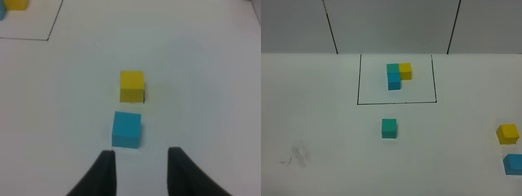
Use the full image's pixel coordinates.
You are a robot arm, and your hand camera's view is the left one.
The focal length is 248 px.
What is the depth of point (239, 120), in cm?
43.3
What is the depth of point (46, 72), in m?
0.465
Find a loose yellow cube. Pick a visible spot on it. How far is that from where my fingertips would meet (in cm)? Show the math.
Where the fingertips would meet: pixel (136, 160), depth ≈ 12.0 cm
Loose yellow cube: pixel (131, 85), depth ≈ 41.4 cm
Forward = object depth - fingertip depth = 41.4 - 12.0 = 29.4 cm
Right of the fingertips ≈ -0.2 cm
Down from the fingertips ≈ -5.1 cm
Straight-line distance = sqrt(forward^2 + right^2 + down^2) = sqrt(29.4^2 + (-0.2)^2 + (-5.1)^2) = 29.8 cm
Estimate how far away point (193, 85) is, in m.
0.477
